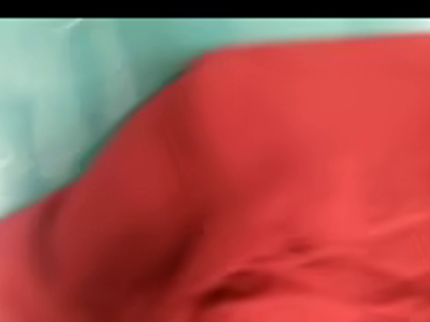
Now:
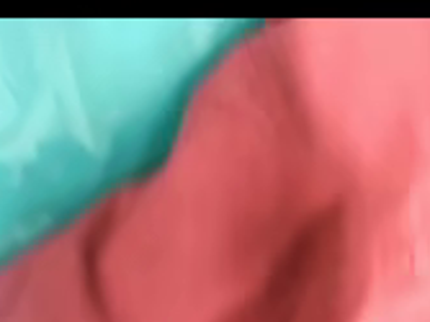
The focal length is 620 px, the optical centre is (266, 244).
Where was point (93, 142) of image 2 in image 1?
[48, 138]
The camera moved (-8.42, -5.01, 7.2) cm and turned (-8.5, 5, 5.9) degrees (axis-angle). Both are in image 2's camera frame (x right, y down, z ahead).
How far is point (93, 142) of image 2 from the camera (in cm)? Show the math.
Same point in image 1: (48, 138)
Lens distortion: small
With the camera's turn undone = (48, 138) rotated by (8.5, -5, -5.9) degrees = (-40, 62)
Disparity in x = -40 - 93 = -133 px
Pixels from centre = -40 - 266 = -306 px
Depth = (focal length × move right - pixels from centre × move ahead) / disparity = (620 × (-8.42) - (-306) × 7.2) / (-133) = (-5220.4 - (-2203.2)) / (-133) = -3017.2 / (-133) = 22.7 cm
